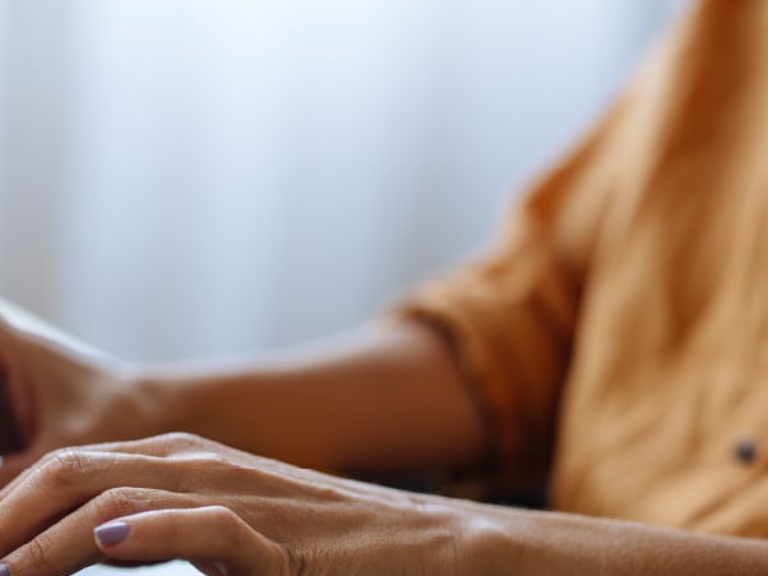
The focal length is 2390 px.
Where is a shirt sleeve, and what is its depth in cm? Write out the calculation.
Pixel: (528, 302)
Edge pixels: (482, 482), (628, 91)
Span in pixels = sqrt((628 - 482)^2 + (482 - 91)^2) = 417 px
Physical span ≈ 20.5 cm
Distance = focal length * physical span / span in pixels = 2390 * 20.5 / 417 = 117.5 cm
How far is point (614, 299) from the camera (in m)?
1.122
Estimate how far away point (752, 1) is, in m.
1.168
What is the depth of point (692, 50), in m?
1.158
